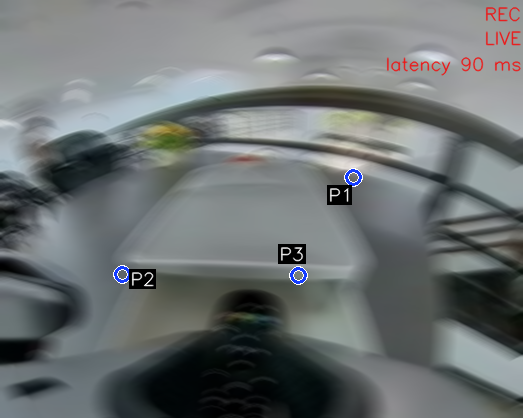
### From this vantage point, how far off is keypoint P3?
It's 123 mm away.

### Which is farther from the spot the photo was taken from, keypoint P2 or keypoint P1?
That would be keypoint P1.

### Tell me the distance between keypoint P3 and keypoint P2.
About 255 mm, straight-line.

